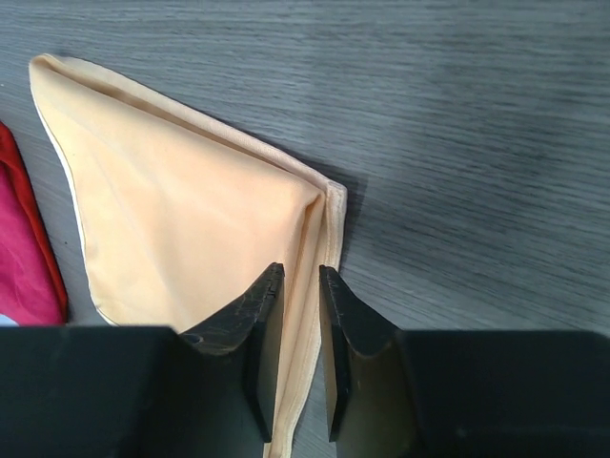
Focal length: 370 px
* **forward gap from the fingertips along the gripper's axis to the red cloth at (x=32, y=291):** 13.8 cm.
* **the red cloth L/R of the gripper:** Left.
